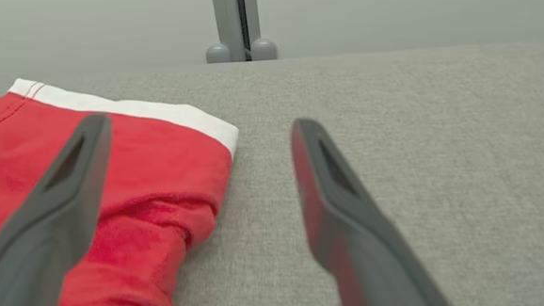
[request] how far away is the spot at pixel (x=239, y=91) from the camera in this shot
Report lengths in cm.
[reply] 36.5 cm
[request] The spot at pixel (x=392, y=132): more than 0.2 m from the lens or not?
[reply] yes
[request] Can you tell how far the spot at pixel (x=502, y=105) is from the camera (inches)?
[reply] 12.5 in
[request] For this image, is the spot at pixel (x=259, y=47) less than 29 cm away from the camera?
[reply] no
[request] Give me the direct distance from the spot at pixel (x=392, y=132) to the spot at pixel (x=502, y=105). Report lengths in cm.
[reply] 7.7 cm
